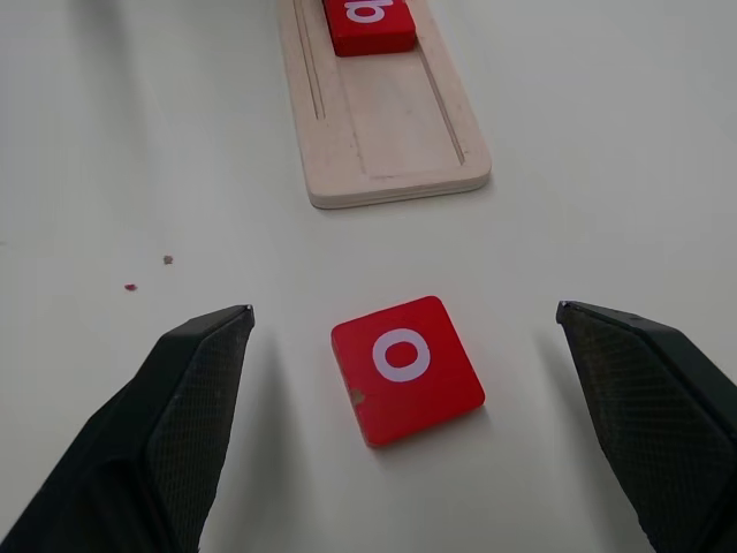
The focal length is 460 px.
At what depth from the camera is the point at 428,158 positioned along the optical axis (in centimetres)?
17.3

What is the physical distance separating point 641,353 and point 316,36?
0.18 m

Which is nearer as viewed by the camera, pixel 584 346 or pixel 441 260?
pixel 584 346

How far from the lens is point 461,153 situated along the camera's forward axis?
172 mm

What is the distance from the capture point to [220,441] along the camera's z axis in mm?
82

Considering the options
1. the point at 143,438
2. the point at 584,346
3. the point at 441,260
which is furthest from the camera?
the point at 441,260

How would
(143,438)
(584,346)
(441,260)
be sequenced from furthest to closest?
(441,260) → (584,346) → (143,438)

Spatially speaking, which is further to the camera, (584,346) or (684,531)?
(584,346)

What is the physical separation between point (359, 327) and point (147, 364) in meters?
0.06

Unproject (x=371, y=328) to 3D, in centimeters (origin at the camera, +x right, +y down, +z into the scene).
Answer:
(0.2, 1.4, 12.3)

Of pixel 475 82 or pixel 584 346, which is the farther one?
pixel 475 82

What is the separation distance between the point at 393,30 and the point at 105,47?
12.2 centimetres

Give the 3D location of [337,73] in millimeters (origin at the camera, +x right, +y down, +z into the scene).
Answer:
(-10, -84, 187)

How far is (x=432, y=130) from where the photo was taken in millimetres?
178

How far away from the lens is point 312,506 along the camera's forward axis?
0.12 meters

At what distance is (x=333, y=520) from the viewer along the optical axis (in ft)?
0.38

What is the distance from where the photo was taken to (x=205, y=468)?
0.07 meters

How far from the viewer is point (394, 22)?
7.42 inches

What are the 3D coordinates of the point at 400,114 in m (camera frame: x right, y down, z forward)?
(0.015, -0.064, 0.180)

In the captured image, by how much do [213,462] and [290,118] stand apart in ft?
0.46

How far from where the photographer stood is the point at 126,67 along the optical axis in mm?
187

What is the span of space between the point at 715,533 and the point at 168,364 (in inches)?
3.19

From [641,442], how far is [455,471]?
0.192 ft
